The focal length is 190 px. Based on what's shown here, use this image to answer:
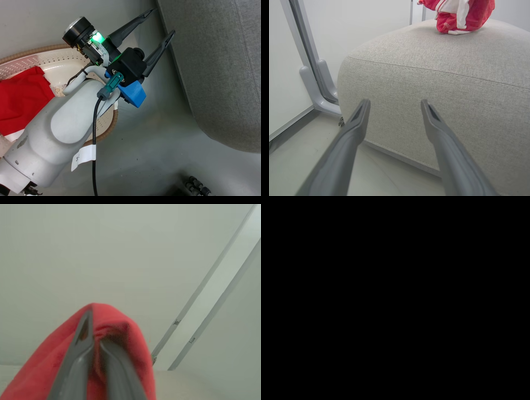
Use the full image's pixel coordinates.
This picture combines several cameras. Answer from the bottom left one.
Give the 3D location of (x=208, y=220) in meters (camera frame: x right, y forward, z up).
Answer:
(0.341, 0.904, 0.364)

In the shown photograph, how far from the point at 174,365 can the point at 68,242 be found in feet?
3.199

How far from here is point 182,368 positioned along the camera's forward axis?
3.792 feet

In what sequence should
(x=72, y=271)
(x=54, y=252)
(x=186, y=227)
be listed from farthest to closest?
(x=186, y=227) > (x=72, y=271) > (x=54, y=252)

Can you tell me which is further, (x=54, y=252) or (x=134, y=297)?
(x=134, y=297)

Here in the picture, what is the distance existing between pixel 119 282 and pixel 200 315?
621 mm

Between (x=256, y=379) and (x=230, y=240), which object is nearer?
(x=256, y=379)

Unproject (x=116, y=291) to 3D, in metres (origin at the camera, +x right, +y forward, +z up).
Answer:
(-0.059, 0.774, 0.044)

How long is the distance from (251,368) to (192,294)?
47.0 centimetres

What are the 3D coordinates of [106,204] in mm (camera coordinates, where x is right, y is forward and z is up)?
(-73, 572, 295)

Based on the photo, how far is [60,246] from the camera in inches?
21.27

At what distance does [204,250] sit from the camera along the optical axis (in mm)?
1020

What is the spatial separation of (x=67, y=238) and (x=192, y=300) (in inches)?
34.20

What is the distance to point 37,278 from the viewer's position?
0.538 m

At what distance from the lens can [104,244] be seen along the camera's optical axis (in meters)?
0.636

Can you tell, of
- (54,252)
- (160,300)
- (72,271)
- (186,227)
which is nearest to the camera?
(54,252)

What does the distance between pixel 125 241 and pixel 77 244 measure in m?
0.185

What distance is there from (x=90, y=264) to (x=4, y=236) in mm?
273

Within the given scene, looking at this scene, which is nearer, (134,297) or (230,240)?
(134,297)

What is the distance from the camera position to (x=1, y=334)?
54.3cm

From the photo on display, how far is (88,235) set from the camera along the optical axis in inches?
22.92

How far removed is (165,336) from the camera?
1207mm

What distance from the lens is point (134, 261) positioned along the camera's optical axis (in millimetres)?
759
